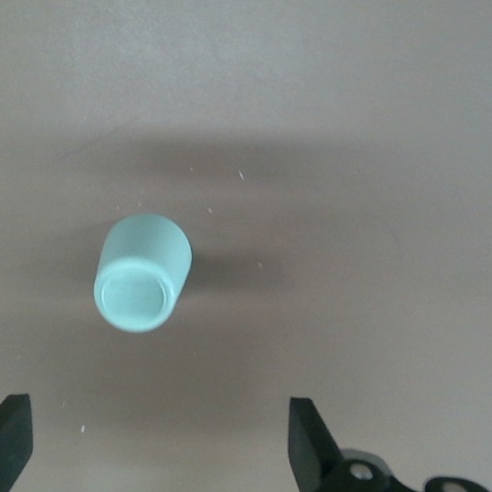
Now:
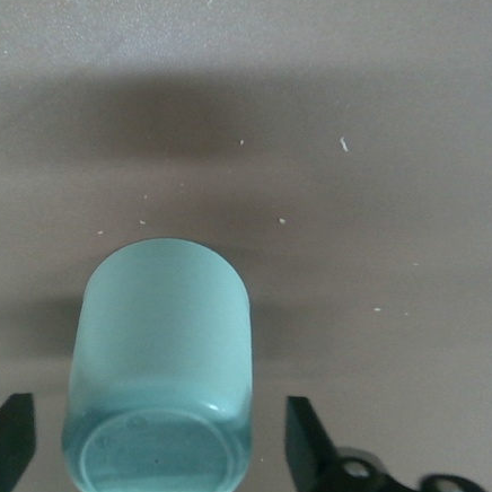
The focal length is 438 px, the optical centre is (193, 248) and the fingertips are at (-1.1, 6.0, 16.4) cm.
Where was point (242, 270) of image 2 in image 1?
[189, 233]
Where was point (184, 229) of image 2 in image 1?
[163, 210]
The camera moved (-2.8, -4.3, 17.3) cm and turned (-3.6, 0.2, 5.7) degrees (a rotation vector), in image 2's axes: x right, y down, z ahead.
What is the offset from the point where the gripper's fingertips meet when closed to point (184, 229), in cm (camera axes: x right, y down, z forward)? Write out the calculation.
In image 1: (163, 210)
Lens distortion: small
Without the rotation = (163, 210) rotated by (3.6, -0.2, -5.7) degrees = (156, 185)
Shift in y = 185 - 229 = -44 px
Pixels from centre = 185 - 248 = -63 px
Depth = (focal length * move down - pixels from centre * move ahead) / shift = (438 * (-4.3) - (-63) * 17.3) / (-44) = (-1883.4 - (-1089.9)) / (-44) = -793.5 / (-44) = 18.0 cm
Right of the camera = (x - centre x) * depth / focal length = (184 - 193) * 18.0 / 438 = -0.4 cm
Down from the camera = (y - centre y) * depth / focal length = (229 - 248) * 18.0 / 438 = -0.8 cm
From the fingertips = (right, down, depth) - fingertips = (-0.4, -0.8, 18.0) - (-1.1, 6.0, 16.4) = (0.7, -6.8, 1.6) cm
Is that point where the fingertips would close? no
